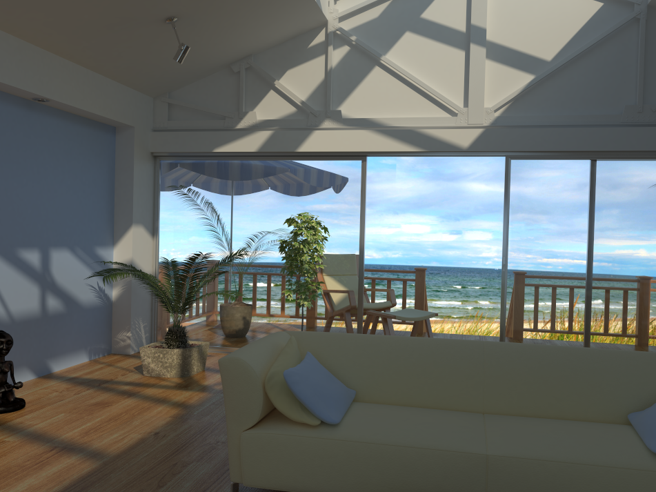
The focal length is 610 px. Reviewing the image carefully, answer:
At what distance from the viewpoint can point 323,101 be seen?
590 centimetres

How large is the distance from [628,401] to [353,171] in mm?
3459

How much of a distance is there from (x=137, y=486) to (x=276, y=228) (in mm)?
3421

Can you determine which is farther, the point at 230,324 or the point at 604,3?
the point at 230,324

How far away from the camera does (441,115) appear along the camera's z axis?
5.65m

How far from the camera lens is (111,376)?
199 inches

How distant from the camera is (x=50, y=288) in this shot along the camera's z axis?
507 cm

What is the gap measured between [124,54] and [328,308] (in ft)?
9.50

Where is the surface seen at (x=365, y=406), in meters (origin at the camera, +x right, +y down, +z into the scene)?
(0.19, 0.81, 3.08)

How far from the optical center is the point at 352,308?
19.3 feet

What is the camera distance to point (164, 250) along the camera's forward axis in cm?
631

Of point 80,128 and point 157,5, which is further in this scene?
point 80,128

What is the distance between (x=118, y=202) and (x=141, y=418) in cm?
265

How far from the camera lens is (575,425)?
2.86 metres

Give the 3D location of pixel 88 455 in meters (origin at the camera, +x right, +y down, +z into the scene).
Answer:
(-1.29, 1.12, 3.30)

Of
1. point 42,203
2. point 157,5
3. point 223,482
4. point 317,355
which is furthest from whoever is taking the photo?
point 42,203

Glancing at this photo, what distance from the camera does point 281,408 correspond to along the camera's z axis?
9.10ft

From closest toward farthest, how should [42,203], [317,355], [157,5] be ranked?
[317,355] → [157,5] → [42,203]

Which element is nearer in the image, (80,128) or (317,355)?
(317,355)

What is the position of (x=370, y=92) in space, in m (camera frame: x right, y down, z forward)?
(0.40, -1.45, 5.80)

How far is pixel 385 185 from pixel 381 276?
1.82 m

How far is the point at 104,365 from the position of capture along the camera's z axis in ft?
17.9

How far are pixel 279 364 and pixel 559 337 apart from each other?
340cm
